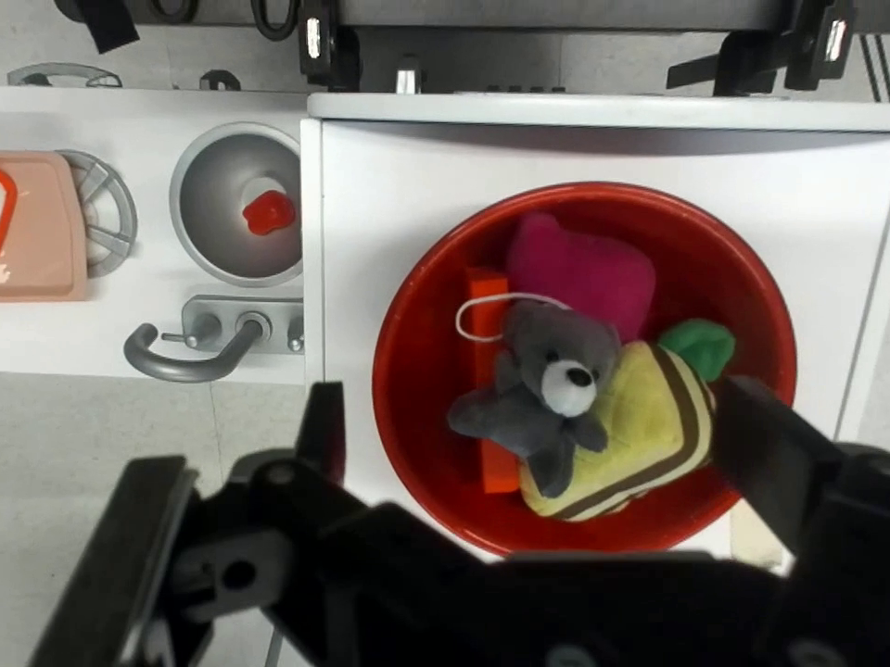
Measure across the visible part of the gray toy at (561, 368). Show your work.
Actual span ≈ 5.7 cm
Opposite edges: (513, 452), (591, 319)
Span in pixels = √((591 − 513)² + (452 − 319)²) = 154 px
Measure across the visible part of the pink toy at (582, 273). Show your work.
Actual span ≈ 6.1 cm
Opposite edges: (513, 240), (650, 305)
Span in pixels = √((650 − 513)² + (305 − 240)²) = 152 px
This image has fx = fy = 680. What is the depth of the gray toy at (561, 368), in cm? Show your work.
Distance from the camera = focal length × actual span / span in pixels = 680 × 5.7 / 154 = 25.2 cm
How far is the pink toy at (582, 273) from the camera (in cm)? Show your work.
Distance from the camera = focal length × actual span / span in pixels = 680 × 6.1 / 152 = 27.3 cm
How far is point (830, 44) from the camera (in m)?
0.341
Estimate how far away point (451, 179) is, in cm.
29.2
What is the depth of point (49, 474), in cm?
131.2
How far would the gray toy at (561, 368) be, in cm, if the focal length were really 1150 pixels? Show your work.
Distance from the camera = focal length × actual span / span in pixels = 1150 × 5.7 / 154 = 42.6 cm
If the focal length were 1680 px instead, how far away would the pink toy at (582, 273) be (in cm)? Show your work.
Distance from the camera = focal length × actual span / span in pixels = 1680 × 6.1 / 152 = 67.4 cm
